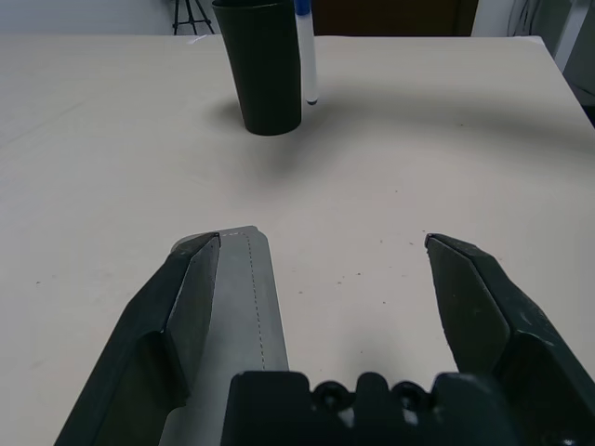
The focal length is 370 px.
- the depth at point x=165, y=240? Answer in a sentence.
- From where the picture was taken, point x=165, y=240 is about 10.0 inches away.
- the depth at the black cup at x=261, y=65? Answer in a sentence.
- From where the picture was taken, the black cup at x=261, y=65 is about 12.4 inches away.
- the depth at point x=336, y=152? Answer in a sentence.
- From where the picture was taken, point x=336, y=152 is about 13.0 inches away.
- the depth at point x=404, y=52? Answer in a sentence.
- From where the picture was taken, point x=404, y=52 is about 21.1 inches away.
- the depth at point x=78, y=197? Answer in a sentence.
- From where the picture was taken, point x=78, y=197 is about 12.0 inches away.
- the depth at point x=178, y=44? Answer in a sentence.
- From where the picture was taken, point x=178, y=44 is about 26.9 inches away.
- Am I right that point x=275, y=13 is closer to the camera than point x=380, y=133, or not? Reply YES or NO.
- YES
